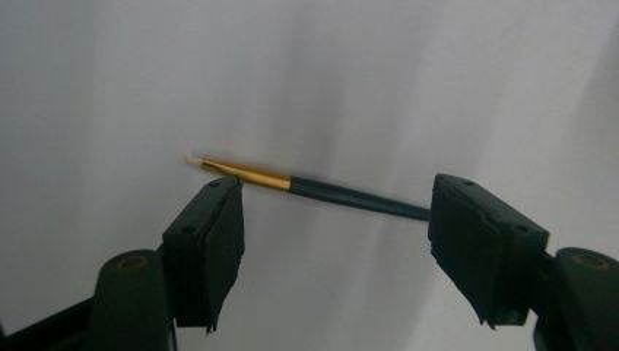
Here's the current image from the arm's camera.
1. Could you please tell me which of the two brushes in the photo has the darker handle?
There is only one brush.
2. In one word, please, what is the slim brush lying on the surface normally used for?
Painting
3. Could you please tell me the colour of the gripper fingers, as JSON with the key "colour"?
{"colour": "black"}
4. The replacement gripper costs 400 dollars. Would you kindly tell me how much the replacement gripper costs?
The replacement gripper costs 400 dollars.
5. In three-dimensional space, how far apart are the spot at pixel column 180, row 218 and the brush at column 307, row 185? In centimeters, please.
8 centimetres.
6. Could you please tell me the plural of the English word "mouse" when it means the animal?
The plural of "mouse" is "mice".
